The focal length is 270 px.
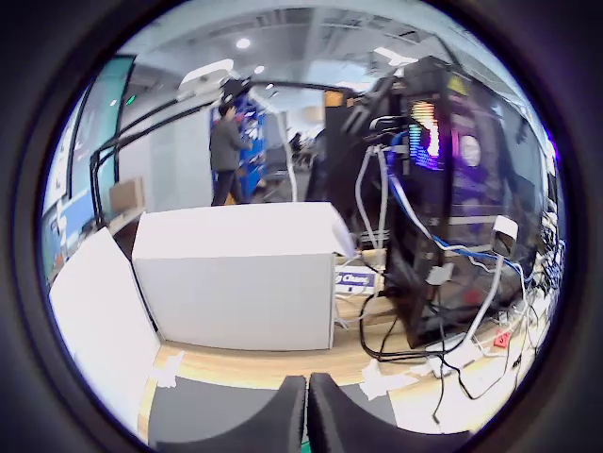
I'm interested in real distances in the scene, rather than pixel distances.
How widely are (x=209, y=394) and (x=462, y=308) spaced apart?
469 millimetres

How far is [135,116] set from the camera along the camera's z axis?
283.6cm

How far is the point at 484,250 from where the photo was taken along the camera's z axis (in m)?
0.331

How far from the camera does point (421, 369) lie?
1.124ft

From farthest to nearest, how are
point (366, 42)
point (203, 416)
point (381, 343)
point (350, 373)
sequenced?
1. point (366, 42)
2. point (381, 343)
3. point (350, 373)
4. point (203, 416)

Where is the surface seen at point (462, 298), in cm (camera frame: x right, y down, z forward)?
(28.1, 11.5, 37.3)

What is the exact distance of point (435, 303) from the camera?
36.6cm

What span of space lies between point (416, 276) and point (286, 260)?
0.692 ft

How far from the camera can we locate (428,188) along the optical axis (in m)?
0.343

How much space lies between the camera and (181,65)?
304.4 cm

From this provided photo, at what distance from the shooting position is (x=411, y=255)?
413 mm

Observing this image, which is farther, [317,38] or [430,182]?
[317,38]

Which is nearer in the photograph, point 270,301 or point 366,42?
point 270,301

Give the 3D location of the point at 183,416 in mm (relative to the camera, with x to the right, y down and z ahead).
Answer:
(-192, 290, 245)

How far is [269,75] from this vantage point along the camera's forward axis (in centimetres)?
434.9

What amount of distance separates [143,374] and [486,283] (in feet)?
2.195

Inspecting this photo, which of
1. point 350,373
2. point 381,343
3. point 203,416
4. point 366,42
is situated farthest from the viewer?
point 366,42

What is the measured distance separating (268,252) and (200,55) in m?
4.703

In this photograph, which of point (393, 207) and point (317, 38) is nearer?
point (393, 207)

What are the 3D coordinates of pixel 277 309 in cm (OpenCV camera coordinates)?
(-4.1, 11.4, 39.4)

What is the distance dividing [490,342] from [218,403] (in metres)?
0.521

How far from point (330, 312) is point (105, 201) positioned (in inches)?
106.54

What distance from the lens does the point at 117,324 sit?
0.907 ft
